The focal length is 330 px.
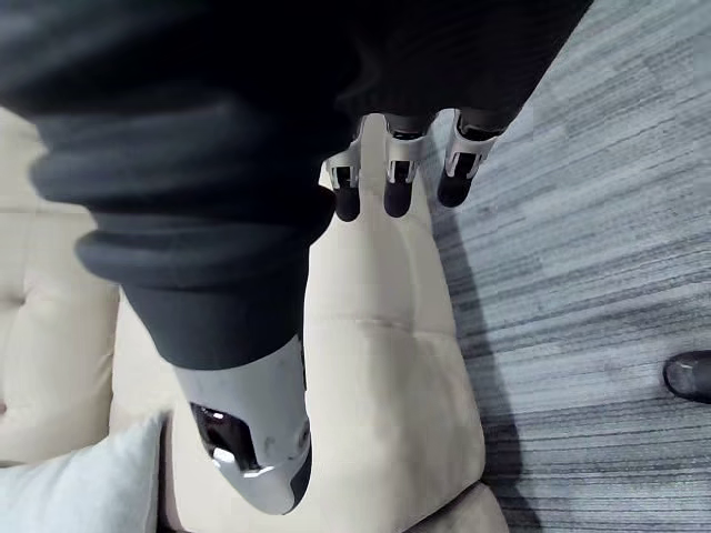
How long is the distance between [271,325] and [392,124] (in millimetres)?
109

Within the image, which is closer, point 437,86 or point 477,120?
point 437,86

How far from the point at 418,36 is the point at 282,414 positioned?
80 mm

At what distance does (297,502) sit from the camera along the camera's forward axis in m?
0.086

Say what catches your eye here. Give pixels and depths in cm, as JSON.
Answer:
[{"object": "grey cushion", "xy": [77, 490], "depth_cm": 47.7}]

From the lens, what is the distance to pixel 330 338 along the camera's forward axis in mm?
351

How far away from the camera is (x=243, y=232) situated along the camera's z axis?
2.17 inches

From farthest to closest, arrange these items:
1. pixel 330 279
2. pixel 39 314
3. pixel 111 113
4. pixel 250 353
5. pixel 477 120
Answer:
pixel 39 314
pixel 330 279
pixel 477 120
pixel 250 353
pixel 111 113

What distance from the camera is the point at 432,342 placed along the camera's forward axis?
490 mm

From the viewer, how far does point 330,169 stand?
0.153 metres

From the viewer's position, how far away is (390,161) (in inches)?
6.56

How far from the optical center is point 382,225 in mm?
521

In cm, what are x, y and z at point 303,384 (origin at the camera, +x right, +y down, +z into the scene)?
(-1.0, 2.5, 7.9)

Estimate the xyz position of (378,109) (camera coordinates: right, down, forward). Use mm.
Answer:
(8, -40, 79)

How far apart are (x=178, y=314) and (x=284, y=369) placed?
2.4cm

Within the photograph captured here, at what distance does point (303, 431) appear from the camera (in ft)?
0.266

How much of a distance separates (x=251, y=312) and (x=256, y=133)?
3.1cm

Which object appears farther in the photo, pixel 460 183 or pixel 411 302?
pixel 411 302
